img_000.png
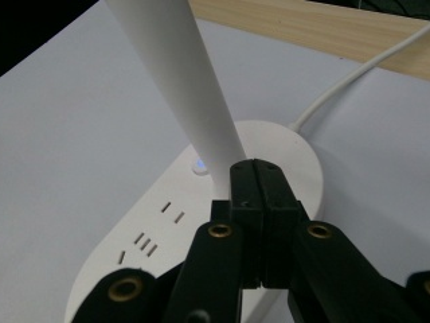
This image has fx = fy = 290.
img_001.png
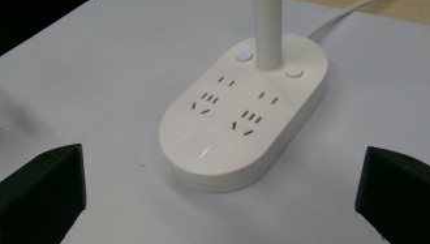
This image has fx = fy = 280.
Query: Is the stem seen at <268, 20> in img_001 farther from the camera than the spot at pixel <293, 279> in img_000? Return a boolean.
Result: true
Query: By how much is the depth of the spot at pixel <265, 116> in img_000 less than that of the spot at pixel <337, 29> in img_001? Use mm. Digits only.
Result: 93
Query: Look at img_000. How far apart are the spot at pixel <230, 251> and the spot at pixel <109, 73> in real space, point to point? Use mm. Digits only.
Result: 334
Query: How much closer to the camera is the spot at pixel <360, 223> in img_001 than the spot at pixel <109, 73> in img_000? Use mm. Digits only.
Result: 150
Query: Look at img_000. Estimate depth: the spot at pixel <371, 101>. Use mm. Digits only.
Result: 215
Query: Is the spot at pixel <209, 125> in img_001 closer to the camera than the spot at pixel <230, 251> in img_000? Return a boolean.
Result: false
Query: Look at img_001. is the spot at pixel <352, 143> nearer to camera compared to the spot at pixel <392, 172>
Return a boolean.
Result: false
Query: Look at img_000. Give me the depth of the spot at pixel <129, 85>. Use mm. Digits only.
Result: 320
